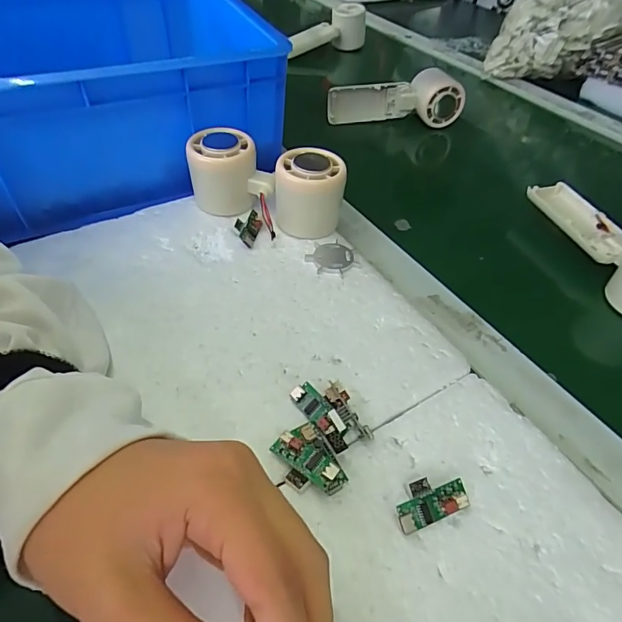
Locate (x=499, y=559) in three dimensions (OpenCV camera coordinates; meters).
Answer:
(0.091, 0.120, 0.211)

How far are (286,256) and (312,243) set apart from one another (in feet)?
0.084

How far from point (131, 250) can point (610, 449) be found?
1.177 ft

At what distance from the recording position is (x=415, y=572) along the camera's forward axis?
206 mm

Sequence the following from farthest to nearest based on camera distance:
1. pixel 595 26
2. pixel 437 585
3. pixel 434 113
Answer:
pixel 595 26 > pixel 434 113 > pixel 437 585

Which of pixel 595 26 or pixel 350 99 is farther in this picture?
pixel 595 26

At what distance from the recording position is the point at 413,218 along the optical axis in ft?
3.211

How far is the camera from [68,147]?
1.088ft

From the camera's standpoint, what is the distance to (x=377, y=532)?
217 mm

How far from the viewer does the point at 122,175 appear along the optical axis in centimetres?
37.0

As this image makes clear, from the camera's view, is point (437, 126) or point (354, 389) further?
point (437, 126)

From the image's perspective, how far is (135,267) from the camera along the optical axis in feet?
1.092

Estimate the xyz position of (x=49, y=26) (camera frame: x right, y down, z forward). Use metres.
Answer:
(-0.275, -0.299, 0.458)

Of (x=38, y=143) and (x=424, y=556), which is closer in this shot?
(x=424, y=556)

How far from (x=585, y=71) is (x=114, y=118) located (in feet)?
2.074

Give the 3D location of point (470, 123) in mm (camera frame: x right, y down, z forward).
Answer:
(279, -327, 761)

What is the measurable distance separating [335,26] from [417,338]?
0.608m

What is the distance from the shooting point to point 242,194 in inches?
14.69

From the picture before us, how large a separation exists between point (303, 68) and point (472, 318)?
55.9cm

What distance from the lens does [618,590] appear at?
8.08 inches

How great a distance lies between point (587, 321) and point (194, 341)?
1.080 ft

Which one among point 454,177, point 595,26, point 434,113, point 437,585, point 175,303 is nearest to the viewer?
point 437,585

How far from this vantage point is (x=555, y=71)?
649mm
